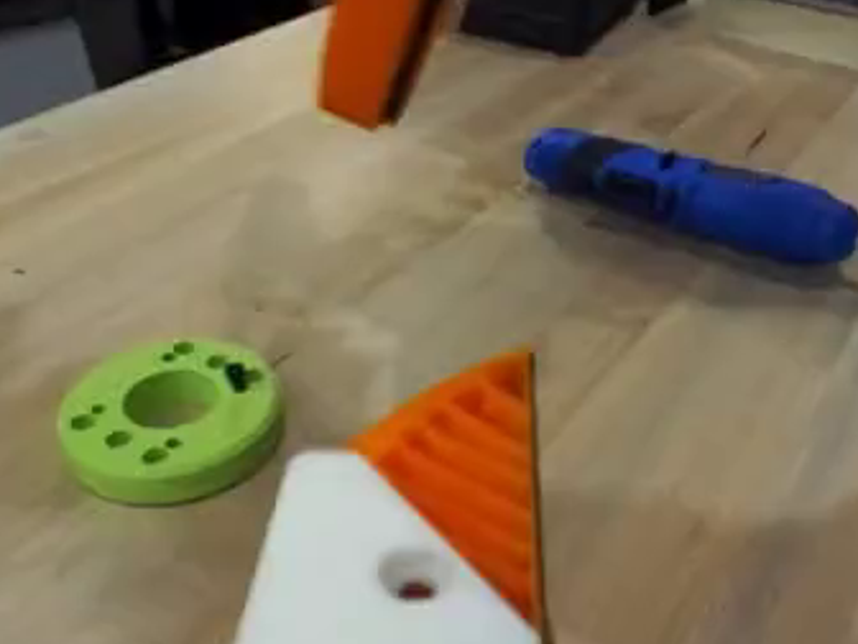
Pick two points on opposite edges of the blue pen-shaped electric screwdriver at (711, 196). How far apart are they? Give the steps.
Actual size ≈ 4.1 cm
Endpoints: (702, 236), (718, 167)
Size in pixels = sqrt((718 - 702)^2 + (236 - 167)^2) = 71 px
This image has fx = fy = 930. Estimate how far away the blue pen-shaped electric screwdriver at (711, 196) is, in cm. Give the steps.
Distance = focal length * actual size / size in pixels = 930 * 4.1 / 71 = 53.7 cm
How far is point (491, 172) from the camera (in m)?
0.614
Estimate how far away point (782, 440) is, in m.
0.425
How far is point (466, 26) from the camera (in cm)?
81.1
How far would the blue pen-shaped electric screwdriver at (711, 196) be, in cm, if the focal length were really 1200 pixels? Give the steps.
Distance = focal length * actual size / size in pixels = 1200 * 4.1 / 71 = 69.3 cm
